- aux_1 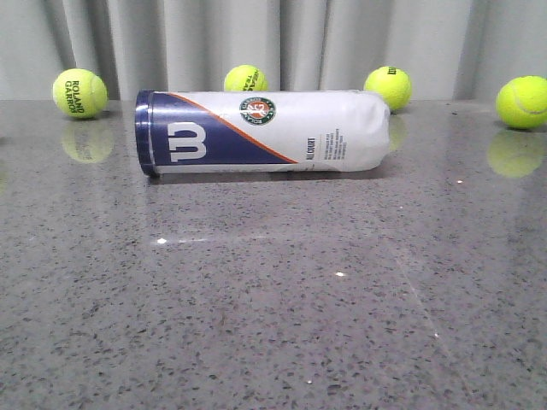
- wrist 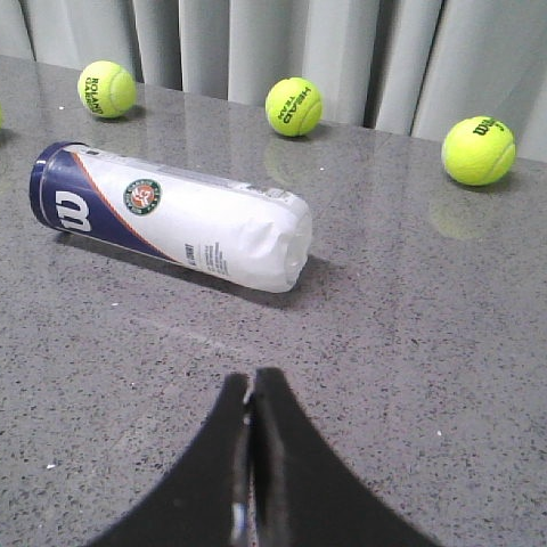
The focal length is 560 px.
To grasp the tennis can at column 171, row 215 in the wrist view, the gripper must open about 6.9 cm.
